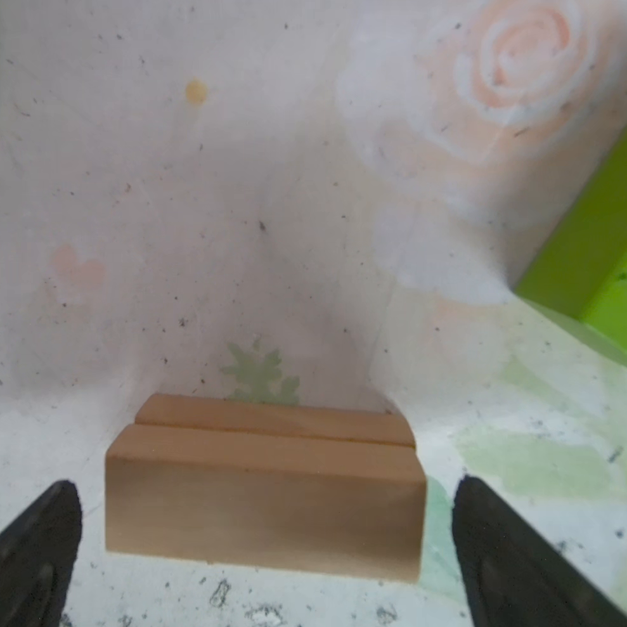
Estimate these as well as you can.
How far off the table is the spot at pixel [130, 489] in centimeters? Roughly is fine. 3 cm
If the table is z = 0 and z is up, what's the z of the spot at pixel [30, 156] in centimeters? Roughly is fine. 0 cm
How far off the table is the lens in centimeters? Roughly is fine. 12 cm
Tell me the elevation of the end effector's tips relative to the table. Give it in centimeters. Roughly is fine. 3 cm
